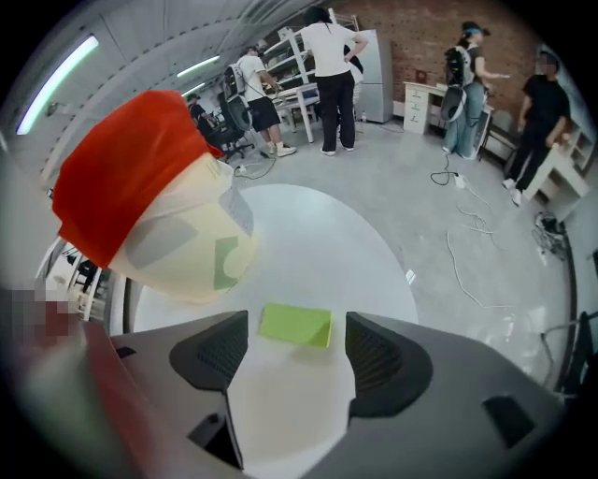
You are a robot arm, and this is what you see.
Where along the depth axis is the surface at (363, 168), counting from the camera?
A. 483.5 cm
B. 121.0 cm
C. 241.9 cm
B. 121.0 cm
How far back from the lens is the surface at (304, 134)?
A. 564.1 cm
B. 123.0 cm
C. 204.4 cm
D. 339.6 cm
C. 204.4 cm
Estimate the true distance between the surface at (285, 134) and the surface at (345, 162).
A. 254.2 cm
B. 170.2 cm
B. 170.2 cm
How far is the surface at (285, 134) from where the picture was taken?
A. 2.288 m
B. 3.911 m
A. 2.288 m
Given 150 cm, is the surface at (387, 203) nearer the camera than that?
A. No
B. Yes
B. Yes
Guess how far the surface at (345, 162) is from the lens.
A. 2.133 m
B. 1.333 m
B. 1.333 m
